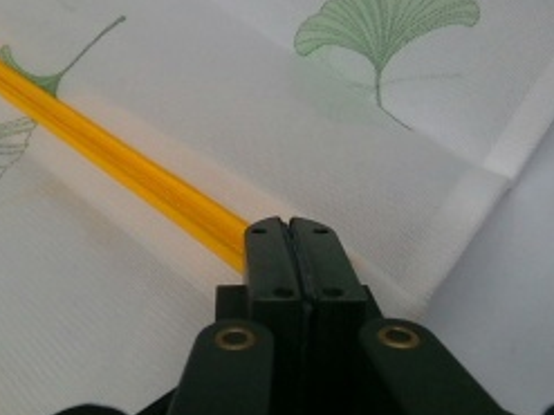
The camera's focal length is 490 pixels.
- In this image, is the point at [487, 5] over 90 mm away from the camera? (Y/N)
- Y.
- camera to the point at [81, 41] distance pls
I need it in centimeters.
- It's about 18.8 cm away.
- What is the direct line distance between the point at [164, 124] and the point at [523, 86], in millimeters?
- Straight line: 115 mm.
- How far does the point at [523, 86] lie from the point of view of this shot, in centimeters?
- About 15.5 cm from the camera.
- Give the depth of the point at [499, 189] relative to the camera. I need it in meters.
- About 0.147 m from the camera.
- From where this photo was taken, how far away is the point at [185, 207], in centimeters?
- 14.9 cm.
